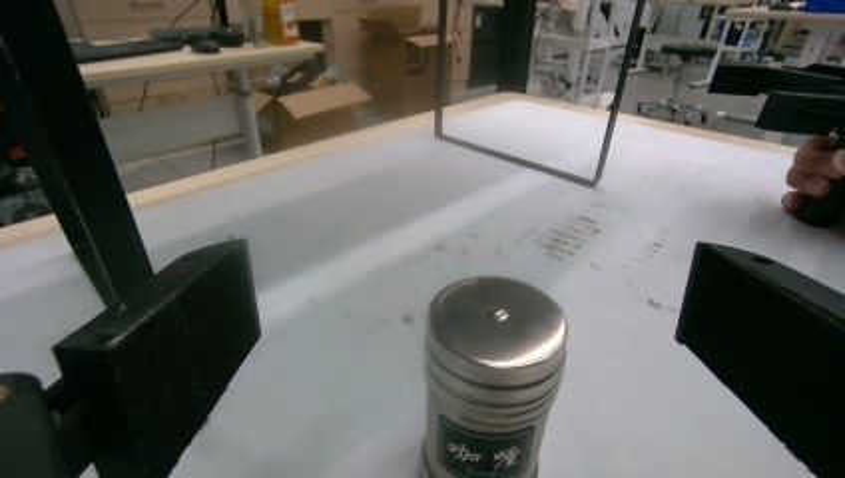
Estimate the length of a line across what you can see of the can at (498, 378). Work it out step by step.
True size ≈ 3.7 cm
Edges: (428, 376), (561, 380)
Size in the image = √((561 - 428)² + (380 - 376)²) = 133 px
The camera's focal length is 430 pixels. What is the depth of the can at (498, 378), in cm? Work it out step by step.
Distance from the camera = focal length × true size / size in the image = 430 × 3.7 / 133 = 12.0 cm
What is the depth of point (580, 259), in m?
0.293
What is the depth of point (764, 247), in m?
0.310
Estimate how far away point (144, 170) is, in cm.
199.9
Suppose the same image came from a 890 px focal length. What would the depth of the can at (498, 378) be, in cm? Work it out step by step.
Distance from the camera = focal length × true size / size in the image = 890 × 3.7 / 133 = 24.8 cm
